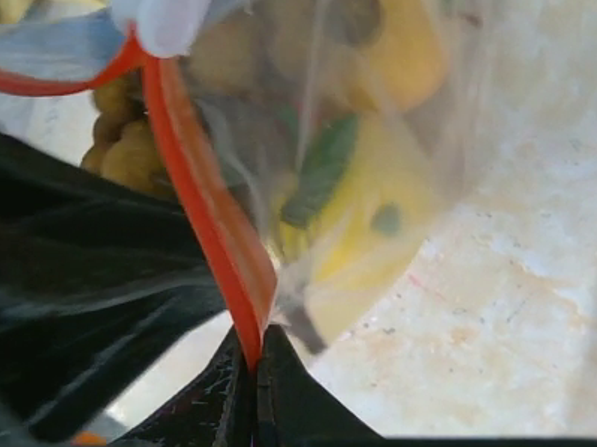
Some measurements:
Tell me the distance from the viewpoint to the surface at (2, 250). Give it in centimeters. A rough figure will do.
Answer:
Maybe 10 cm.
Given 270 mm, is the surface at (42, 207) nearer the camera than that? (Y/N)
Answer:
Y
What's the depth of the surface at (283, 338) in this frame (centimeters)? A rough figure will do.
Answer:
12 cm from the camera.
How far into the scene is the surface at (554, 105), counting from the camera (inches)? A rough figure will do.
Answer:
That's 12 in.
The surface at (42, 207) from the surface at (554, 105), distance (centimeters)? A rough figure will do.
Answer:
Somewhere around 26 cm.
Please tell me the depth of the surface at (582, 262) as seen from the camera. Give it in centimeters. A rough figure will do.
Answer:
It's about 31 cm away.
